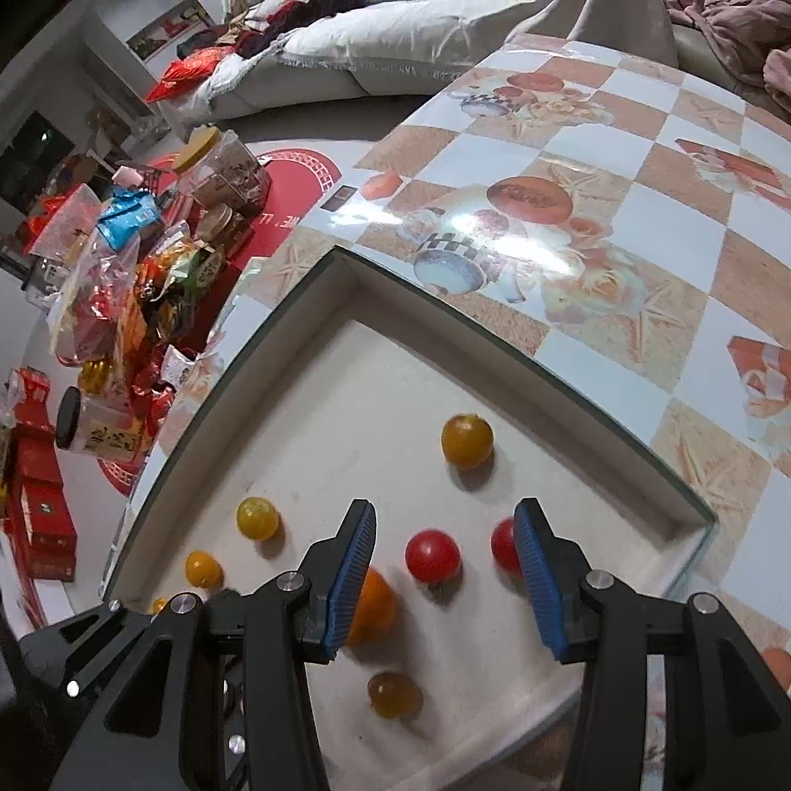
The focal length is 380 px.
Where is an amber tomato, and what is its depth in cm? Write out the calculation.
Position in the image: (466, 440)
Edges: (464, 414), (470, 470)
Size in the image = √((470 - 464)² + (470 - 414)²) = 56 px
True size ≈ 2.3 cm
Depth = focal length · true size / size in the image = 380 · 2.3 / 56 = 15.6 cm
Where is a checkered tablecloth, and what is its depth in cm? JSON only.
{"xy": [665, 256], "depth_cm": 16.3}
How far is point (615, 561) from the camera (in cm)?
13.5
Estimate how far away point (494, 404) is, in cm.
16.4
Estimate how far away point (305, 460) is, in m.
0.18
